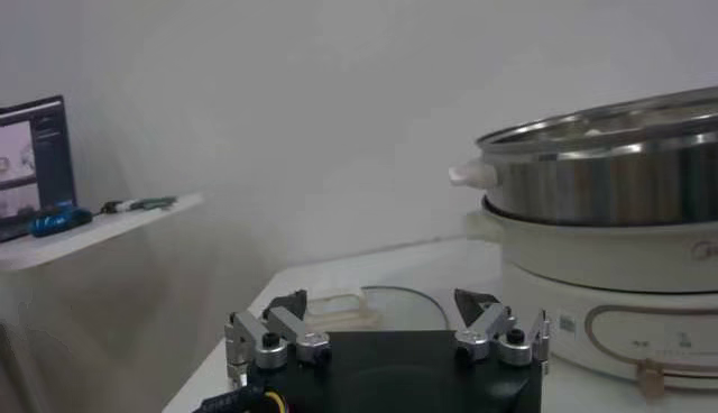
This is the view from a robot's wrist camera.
Quick one: depth of the spot at <666, 256>? -> about 10.7 inches
Which is further into the scene, the spot at <158, 213> or the spot at <222, 272>? -> the spot at <222, 272>
Can you measure the spot at <456, 277> to the spot at <367, 67>? -> about 17.1 inches
Estimate how far the spot at <222, 272> lies from the spot at <35, 128> in the physical scene. -> about 18.4 inches
dist the spot at <666, 256> to the spot at <143, 157>? -> about 36.0 inches
How far from the camera would you say the spot at <367, 67> is? -> about 28.6 inches
I'd like the distance from the camera to the spot at <35, 128>. -> about 28.7 inches
How far does the spot at <456, 277> lie from the point of view of this shot? -> about 23.8 inches
